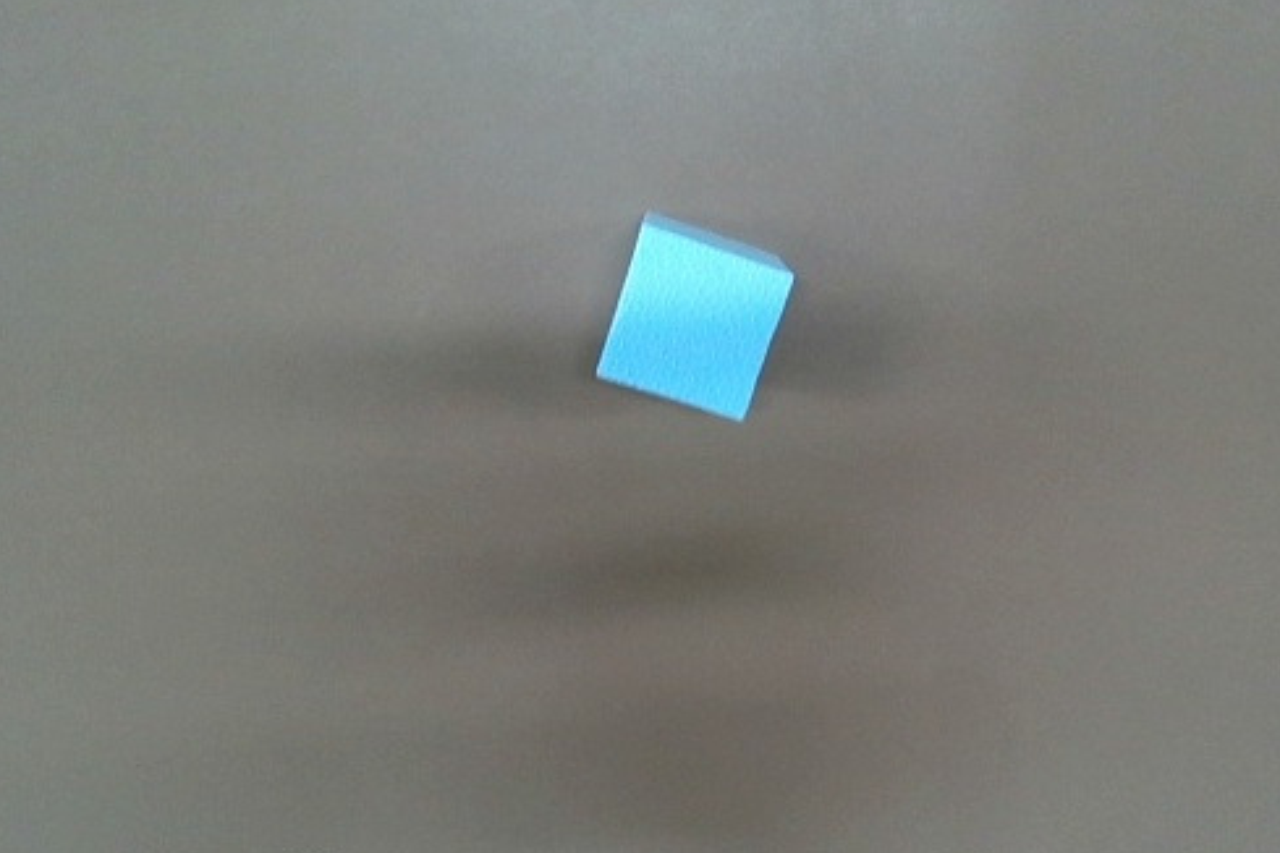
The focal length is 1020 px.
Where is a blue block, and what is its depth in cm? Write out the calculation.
Position in the image: (705, 299)
Endpoints: (669, 399), (722, 240)
Size in pixels = √((722 − 669)² + (399 − 240)²) = 168 px
Physical size ≈ 6.4 cm
Depth = focal length × physical size ÷ size in pixels = 1020 × 6.4 ÷ 168 = 38.9 cm
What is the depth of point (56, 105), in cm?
39.2
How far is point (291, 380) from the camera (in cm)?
43.4
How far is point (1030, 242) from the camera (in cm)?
43.2
